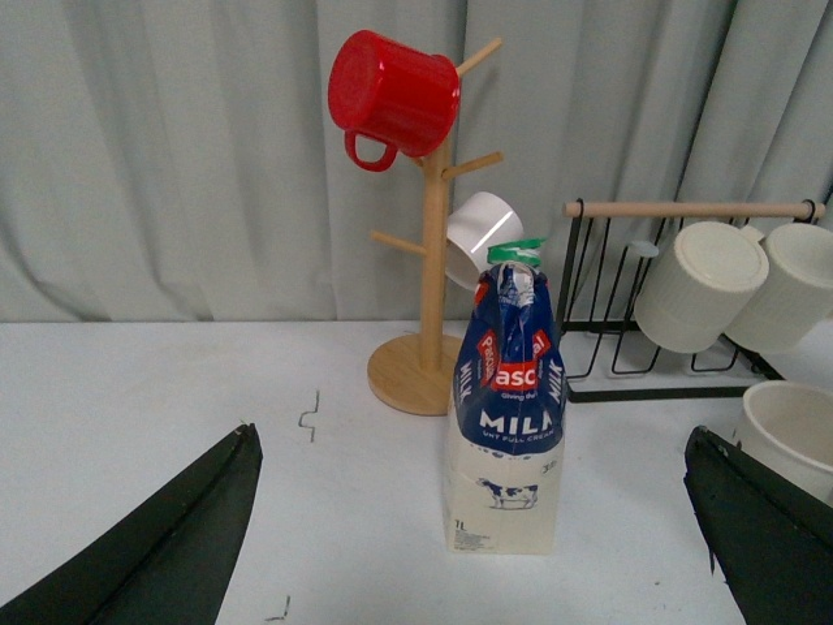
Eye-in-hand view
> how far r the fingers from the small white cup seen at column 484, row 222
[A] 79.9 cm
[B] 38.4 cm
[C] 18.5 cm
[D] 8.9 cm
[B]
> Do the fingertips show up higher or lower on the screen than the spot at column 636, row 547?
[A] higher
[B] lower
[A]
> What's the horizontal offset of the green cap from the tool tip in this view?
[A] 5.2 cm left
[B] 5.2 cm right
[B]
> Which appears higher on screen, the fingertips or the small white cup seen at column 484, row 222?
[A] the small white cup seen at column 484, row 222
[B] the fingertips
[A]
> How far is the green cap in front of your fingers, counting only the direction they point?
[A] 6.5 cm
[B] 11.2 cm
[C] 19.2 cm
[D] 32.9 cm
[C]
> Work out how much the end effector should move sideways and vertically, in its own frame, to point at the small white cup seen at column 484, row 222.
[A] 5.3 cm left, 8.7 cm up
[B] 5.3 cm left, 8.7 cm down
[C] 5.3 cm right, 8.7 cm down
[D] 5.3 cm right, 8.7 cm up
[C]
